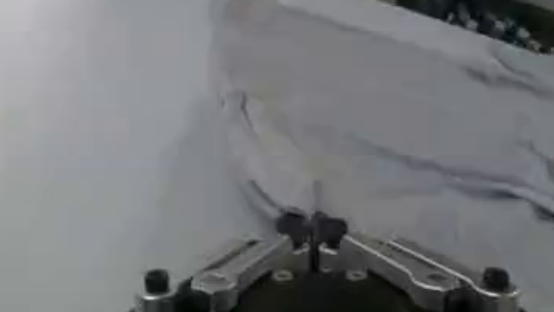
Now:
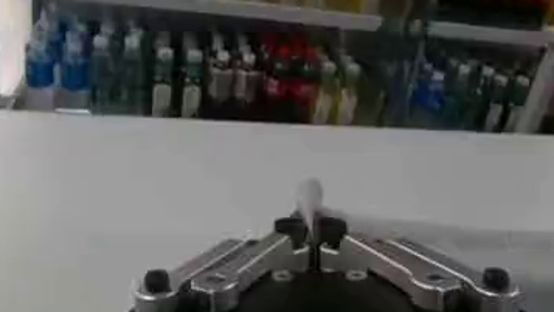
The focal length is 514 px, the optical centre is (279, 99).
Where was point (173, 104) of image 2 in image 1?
out of view
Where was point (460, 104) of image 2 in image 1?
hidden
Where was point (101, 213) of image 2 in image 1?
out of view
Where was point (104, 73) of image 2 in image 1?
out of view
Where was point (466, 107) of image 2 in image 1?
hidden
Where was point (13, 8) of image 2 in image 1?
out of view
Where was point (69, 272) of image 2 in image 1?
out of view
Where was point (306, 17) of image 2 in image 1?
out of view
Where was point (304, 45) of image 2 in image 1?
out of view
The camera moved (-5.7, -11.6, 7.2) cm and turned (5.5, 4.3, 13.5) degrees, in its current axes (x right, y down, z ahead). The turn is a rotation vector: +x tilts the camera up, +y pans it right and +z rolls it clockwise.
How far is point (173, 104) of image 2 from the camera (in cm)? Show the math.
In image 1: out of view, so can't triangulate
Depth by eye ≈ 131.2 cm
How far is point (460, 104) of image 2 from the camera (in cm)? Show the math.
In image 1: hidden, so can't triangulate
Depth by eye ≈ 148.6 cm
